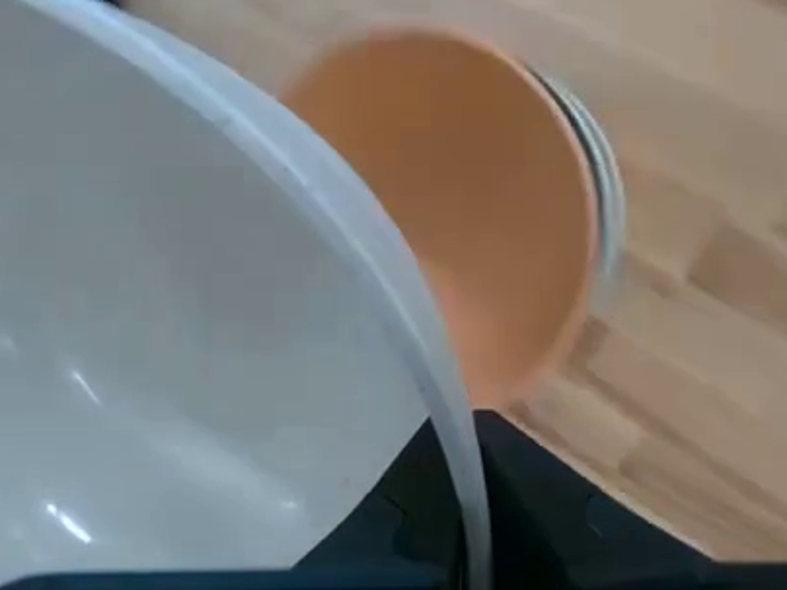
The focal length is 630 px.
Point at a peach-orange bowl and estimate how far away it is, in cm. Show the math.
Pixel: (435, 113)
Edge pixels: (381, 32), (572, 338)
Size in the image = √((572 − 381)² + (338 − 32)²) = 361 px
Physical size ≈ 13.1 cm
Depth = focal length × physical size ÷ size in the image = 630 × 13.1 ÷ 361 = 22.9 cm
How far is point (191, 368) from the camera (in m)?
0.146
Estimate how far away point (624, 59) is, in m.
0.343
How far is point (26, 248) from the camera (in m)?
0.139
